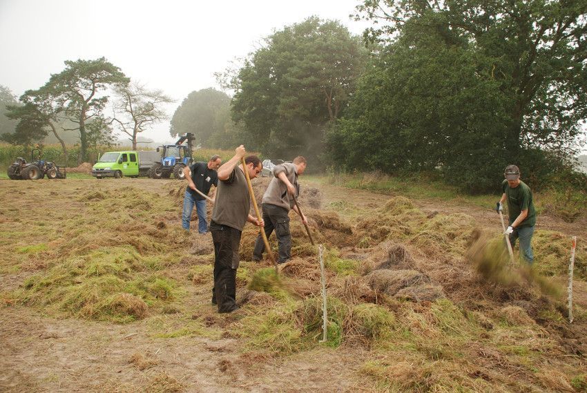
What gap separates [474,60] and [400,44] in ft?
12.2

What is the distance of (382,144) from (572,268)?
20181 millimetres

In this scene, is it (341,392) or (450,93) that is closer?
(341,392)

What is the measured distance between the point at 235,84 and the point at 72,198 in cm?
2891

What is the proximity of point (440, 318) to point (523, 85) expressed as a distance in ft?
48.8

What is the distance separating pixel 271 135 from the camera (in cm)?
3828

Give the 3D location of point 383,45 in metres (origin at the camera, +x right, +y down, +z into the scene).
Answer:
(5.51, -9.25, 27.80)

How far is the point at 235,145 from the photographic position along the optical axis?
5084cm

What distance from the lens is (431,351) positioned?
366cm

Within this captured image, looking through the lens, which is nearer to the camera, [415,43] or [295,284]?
[295,284]

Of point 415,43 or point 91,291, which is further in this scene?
point 415,43

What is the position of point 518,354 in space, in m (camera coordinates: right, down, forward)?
(1.90, 1.33, 3.83)

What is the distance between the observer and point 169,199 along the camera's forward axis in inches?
596

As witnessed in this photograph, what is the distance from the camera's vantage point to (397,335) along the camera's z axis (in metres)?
4.07

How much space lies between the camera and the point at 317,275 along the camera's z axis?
5.85m

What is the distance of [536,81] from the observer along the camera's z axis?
15.9 meters

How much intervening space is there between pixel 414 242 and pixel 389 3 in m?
13.1

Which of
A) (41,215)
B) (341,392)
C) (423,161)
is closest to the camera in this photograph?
(341,392)

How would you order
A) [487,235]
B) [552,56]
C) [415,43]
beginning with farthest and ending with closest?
[415,43] → [552,56] → [487,235]

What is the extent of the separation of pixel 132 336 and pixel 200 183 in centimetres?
464

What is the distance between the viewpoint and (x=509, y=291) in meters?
5.19

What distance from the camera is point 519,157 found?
654 inches

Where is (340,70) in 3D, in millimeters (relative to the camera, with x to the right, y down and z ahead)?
(3320, -8821, 31891)
